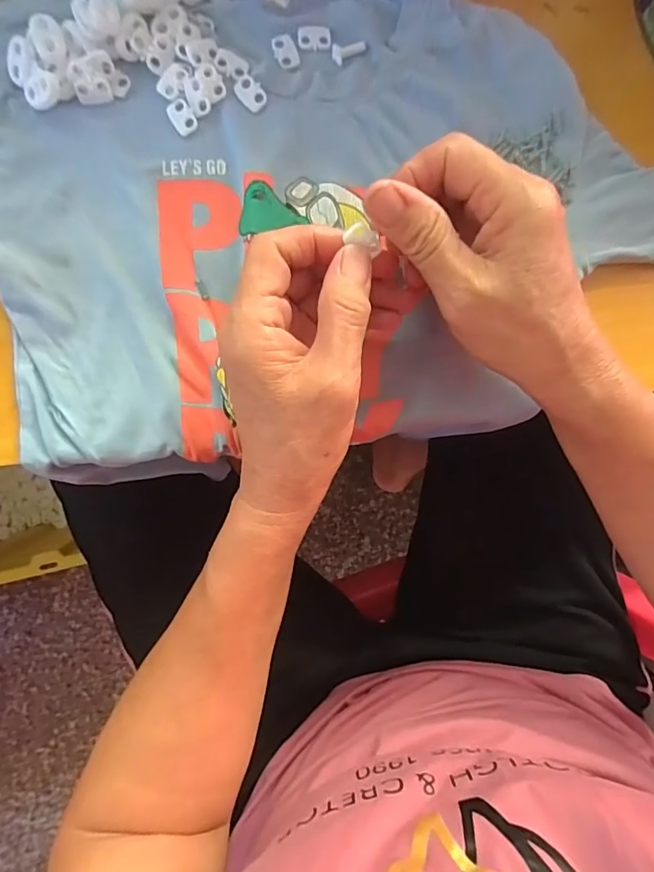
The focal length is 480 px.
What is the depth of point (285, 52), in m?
0.270
